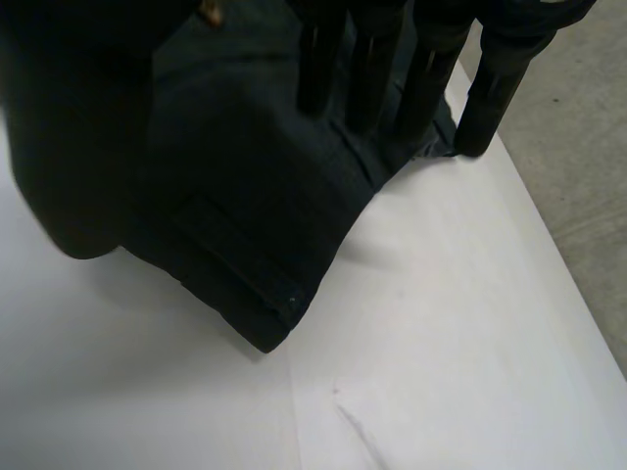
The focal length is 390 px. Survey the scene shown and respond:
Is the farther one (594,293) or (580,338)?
(594,293)

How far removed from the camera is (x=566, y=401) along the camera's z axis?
31.5 cm

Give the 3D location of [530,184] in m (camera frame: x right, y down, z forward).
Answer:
(0.361, -0.077, 0.629)

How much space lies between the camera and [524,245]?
0.45 metres

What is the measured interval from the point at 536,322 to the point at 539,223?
271 millimetres

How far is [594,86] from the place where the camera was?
588 mm

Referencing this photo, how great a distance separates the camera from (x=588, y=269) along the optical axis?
1.773 feet

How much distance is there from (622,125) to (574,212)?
0.14m

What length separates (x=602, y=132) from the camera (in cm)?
56.4

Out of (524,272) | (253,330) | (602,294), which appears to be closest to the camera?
(253,330)

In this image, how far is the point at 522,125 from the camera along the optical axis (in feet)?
2.17

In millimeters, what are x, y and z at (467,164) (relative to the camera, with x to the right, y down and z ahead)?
(182, -78, 443)

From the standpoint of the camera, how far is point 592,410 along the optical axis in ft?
1.14

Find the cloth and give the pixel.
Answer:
[256,187]

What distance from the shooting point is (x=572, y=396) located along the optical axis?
32.9 centimetres

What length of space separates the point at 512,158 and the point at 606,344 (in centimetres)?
32.1

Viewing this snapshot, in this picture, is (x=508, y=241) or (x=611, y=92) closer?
(x=508, y=241)

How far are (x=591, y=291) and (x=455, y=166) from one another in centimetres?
30.9
